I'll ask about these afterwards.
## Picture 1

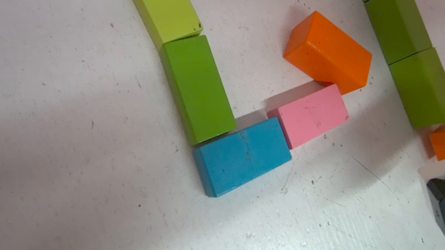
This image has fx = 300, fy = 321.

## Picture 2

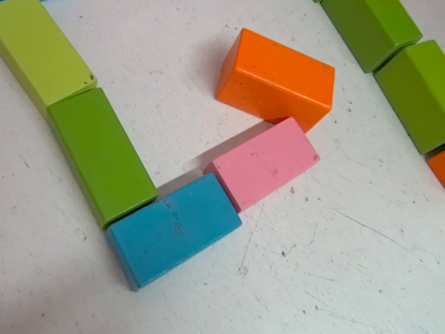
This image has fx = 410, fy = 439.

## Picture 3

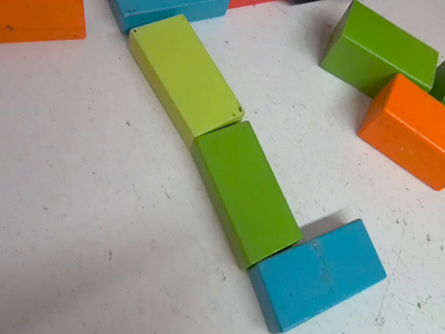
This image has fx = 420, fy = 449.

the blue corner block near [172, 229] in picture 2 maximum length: 6cm
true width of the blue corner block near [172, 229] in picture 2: 3cm
